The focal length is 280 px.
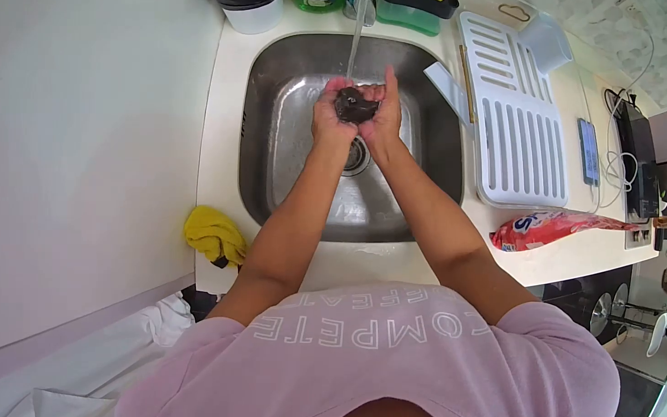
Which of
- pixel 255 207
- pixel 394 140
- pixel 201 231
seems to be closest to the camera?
pixel 201 231

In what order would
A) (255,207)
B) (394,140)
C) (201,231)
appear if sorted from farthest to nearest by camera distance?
(255,207) > (394,140) > (201,231)

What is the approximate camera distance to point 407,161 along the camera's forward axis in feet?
1.275

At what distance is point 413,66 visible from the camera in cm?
52.1

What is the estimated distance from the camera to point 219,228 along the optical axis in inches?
14.51

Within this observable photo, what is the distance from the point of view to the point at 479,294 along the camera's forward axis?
24.3 centimetres

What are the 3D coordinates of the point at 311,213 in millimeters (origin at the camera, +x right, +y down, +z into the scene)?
(-29, 7, 366)

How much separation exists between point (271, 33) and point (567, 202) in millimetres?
654

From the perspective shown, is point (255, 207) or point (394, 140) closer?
point (394, 140)

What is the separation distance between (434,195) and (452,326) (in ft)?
0.664

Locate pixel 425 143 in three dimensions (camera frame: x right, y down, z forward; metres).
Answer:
(0.213, -0.149, 0.609)

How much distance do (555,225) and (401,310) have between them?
260mm

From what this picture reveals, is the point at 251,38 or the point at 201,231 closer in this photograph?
the point at 201,231

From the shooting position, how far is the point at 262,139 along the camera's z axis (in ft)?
1.982

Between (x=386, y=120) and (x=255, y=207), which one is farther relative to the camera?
(x=255, y=207)

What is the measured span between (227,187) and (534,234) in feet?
1.565

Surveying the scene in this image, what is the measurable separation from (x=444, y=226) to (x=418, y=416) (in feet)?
0.840

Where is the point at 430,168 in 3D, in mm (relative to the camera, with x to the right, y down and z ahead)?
(220, -91, 606)

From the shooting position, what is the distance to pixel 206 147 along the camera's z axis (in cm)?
41.8

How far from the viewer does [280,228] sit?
1.170 ft

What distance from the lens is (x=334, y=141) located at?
0.388 m

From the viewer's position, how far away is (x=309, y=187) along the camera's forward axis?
0.368 m

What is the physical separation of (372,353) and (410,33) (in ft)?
1.814
